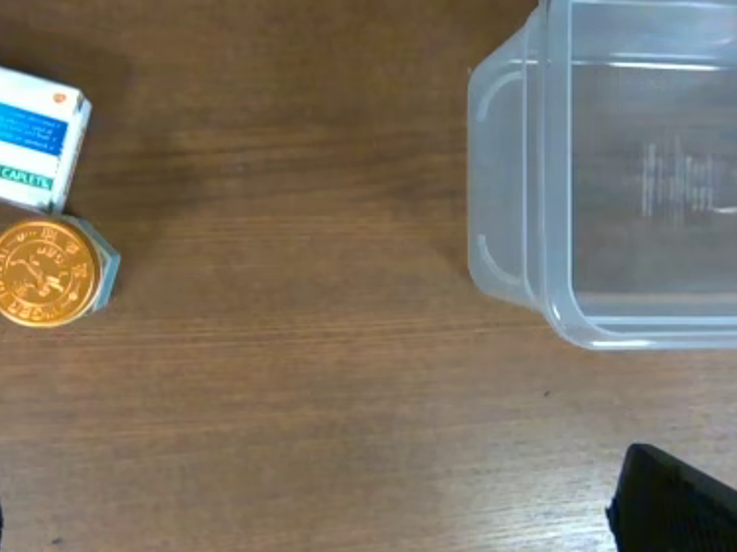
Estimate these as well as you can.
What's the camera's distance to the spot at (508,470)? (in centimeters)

Around 31.6 cm.

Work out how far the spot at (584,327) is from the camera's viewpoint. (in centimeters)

Around 21.7 cm.

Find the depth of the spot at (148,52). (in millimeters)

Around 272 mm.

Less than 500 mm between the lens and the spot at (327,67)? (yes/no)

Yes.

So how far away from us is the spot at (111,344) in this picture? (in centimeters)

Around 27.3 cm.

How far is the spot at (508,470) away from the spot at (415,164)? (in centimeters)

Around 15.4 cm.

